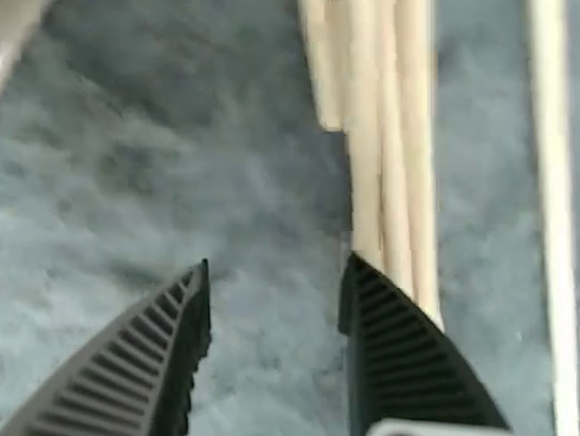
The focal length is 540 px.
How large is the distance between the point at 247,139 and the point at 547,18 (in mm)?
69

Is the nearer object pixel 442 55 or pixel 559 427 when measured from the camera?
pixel 442 55

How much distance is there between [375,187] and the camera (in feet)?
0.433

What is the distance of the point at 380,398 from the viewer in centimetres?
8.9

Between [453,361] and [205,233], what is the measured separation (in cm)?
6.8

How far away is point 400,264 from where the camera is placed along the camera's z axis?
0.141 m

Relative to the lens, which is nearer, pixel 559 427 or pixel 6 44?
pixel 6 44

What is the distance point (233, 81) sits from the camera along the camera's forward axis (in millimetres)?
121

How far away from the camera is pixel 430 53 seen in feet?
0.392

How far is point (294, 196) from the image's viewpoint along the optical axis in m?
0.134

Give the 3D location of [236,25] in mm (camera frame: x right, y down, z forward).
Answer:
(-12, -42, 115)

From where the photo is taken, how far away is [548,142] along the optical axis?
0.425 ft

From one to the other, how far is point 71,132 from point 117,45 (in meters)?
0.023

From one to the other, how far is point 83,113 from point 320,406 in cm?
10.7

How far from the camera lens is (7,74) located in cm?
11.6

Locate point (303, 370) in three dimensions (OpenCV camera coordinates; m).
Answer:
(0.004, 0.044, 0.156)

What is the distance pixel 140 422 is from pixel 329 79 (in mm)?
80

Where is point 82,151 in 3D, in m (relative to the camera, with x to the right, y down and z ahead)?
(-0.049, -0.016, 0.125)

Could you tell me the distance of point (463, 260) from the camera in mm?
144

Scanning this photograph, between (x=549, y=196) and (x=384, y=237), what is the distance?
4.1 cm

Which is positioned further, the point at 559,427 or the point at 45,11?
the point at 559,427
